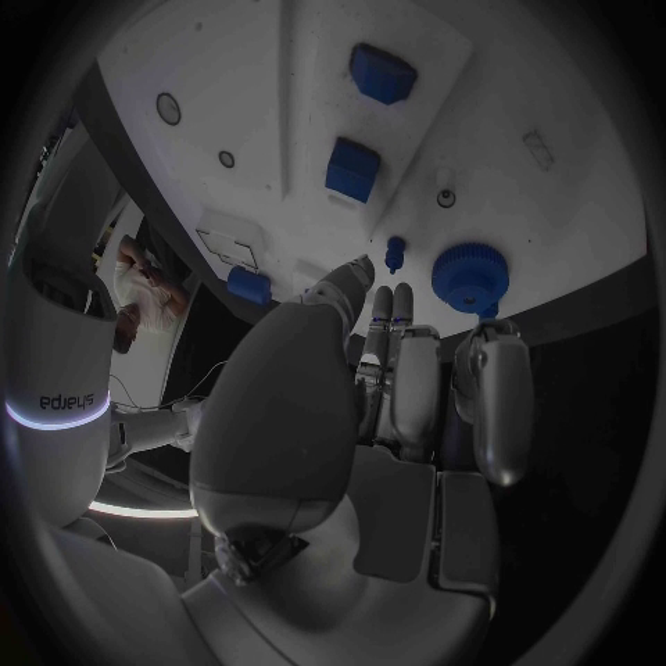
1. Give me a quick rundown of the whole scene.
A grey multi-fingered robot hand reaches toward a white work surface holding several blue parts, including a toothed gear and some blocks. Another robot arm with a lit ring is on the left, and a person in a light top is visible in the background.
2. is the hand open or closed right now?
Open, fingers extended
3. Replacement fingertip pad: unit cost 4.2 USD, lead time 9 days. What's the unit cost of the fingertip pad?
4.2 USD
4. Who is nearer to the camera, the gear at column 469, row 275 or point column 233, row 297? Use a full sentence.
From the camera's viewpoint, the closer of the gear at column 469, row 275 and point column 233, row 297 is the gear at column 469, row 275.
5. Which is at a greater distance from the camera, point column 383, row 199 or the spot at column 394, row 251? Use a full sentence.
Of point column 383, row 199 and the spot at column 394, row 251, the more distant from the viewpoint is the spot at column 394, row 251.
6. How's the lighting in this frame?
It's dim overall, with dark, vignetted edges around the fisheye view.
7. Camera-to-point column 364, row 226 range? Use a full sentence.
From the viewpoint of this photo, point column 364, row 226 is 4.7 in away.
